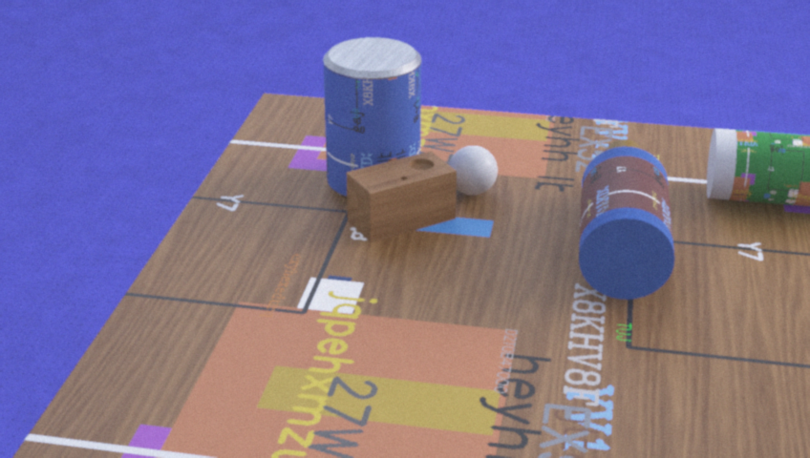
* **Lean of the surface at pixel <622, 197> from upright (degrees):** 80
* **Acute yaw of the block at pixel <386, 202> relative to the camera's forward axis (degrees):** 60
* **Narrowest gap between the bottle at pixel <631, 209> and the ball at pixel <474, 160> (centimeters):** 7.0
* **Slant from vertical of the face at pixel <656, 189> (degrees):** 52
